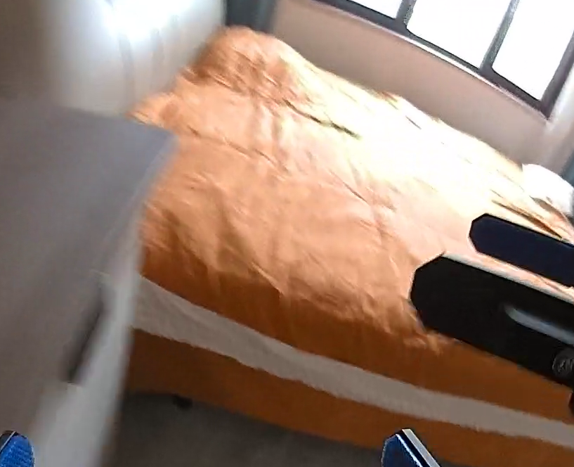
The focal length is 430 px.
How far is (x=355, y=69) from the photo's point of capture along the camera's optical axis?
7.522 feet

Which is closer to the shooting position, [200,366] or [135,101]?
[200,366]

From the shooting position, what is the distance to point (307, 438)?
1.050 m

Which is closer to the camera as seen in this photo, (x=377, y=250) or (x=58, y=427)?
(x=58, y=427)

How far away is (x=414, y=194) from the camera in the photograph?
3.909 feet

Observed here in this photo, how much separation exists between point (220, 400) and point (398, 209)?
2.044ft

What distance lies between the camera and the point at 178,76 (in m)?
1.264

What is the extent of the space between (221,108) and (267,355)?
0.744 metres

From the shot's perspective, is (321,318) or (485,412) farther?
(485,412)

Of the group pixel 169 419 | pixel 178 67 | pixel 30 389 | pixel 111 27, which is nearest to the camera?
pixel 30 389

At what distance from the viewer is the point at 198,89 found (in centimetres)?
124.9

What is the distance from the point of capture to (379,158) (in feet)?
4.306

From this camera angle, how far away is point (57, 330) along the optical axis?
170 mm

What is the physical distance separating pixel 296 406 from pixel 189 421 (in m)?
0.315

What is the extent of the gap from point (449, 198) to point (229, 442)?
962 mm

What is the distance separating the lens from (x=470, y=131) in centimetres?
240.9

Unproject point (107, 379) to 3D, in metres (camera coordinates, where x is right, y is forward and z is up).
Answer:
(-0.195, 0.422, -0.157)

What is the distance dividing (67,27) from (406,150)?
1.202 meters

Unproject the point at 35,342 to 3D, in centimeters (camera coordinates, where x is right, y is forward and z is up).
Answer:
(-10.8, 15.9, -4.5)

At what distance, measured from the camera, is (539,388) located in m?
0.781

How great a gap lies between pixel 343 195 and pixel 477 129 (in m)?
1.827

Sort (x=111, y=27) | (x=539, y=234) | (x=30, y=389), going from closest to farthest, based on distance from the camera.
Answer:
(x=30, y=389) → (x=539, y=234) → (x=111, y=27)

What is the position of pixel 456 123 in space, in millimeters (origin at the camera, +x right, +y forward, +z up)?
(1021, 2396, 683)
